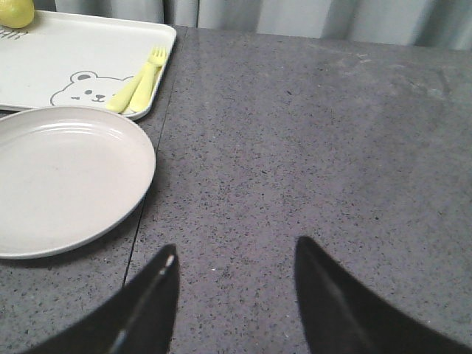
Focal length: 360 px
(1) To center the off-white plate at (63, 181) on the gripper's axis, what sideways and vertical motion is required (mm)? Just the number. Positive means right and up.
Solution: -179, -72
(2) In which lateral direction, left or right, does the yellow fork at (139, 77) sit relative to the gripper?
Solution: left
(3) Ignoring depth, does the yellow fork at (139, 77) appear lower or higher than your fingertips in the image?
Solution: higher
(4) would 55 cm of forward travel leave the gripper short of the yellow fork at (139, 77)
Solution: no
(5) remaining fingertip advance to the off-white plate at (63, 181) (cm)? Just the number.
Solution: 24.5
